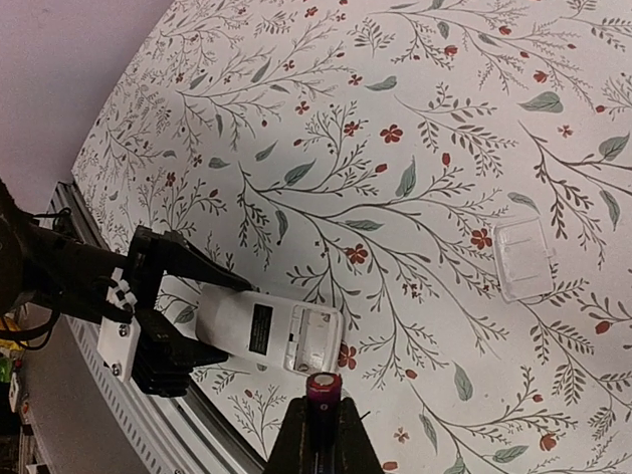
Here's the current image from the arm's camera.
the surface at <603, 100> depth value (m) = 0.175
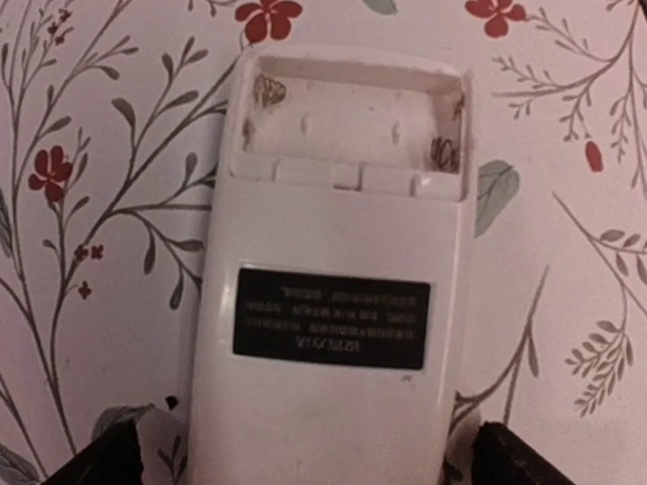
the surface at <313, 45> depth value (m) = 0.106
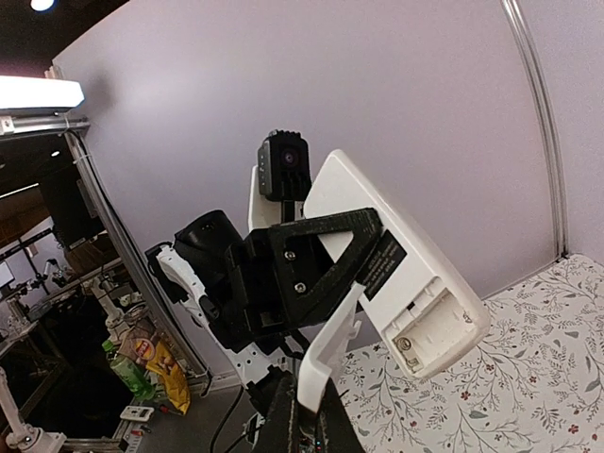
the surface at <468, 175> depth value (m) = 0.639
